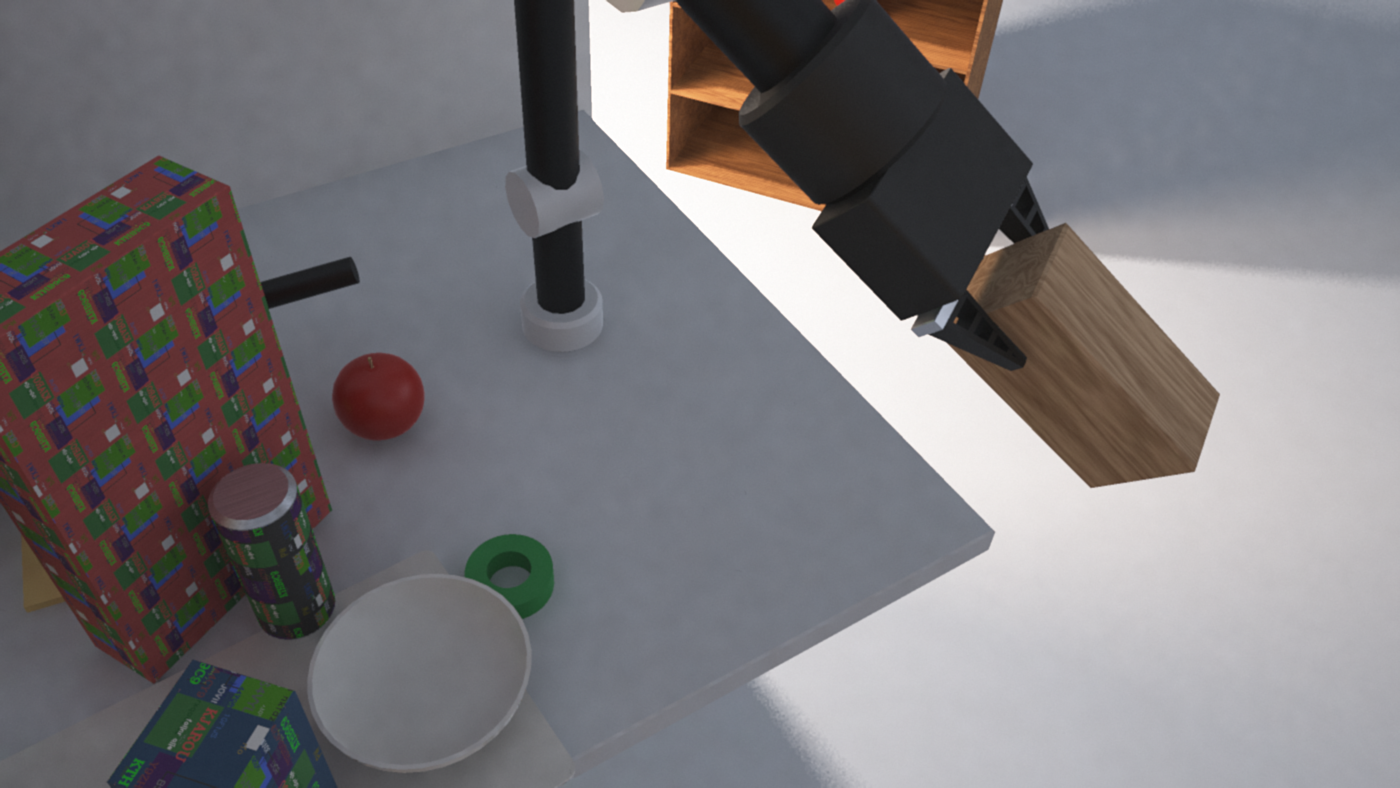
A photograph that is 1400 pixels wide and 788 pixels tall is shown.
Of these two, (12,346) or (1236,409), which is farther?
(1236,409)

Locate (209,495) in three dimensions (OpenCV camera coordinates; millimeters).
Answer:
(-306, 63, 693)

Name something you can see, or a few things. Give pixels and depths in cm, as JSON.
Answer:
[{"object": "bowl", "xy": [419, 672], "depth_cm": 75.4}, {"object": "block", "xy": [1090, 364], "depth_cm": 47.1}]

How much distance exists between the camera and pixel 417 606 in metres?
0.77

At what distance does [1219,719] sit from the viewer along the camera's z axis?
4.924 feet

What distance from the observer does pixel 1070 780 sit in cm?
143.1

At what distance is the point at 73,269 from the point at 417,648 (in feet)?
1.09

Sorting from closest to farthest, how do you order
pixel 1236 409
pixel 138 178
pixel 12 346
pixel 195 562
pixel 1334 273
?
pixel 12 346 → pixel 138 178 → pixel 195 562 → pixel 1236 409 → pixel 1334 273

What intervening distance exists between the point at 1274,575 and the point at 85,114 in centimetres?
164.8

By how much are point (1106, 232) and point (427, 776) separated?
1918mm

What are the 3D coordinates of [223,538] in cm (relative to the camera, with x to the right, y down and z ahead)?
(-29.7, 9.0, 69.3)

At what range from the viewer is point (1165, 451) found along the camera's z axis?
0.49 metres

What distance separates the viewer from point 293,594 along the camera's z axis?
734 millimetres

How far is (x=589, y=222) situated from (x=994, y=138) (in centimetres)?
68.3

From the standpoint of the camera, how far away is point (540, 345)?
3.215 feet

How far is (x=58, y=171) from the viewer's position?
0.99m

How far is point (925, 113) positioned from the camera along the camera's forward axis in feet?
1.43

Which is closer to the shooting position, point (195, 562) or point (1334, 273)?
point (195, 562)
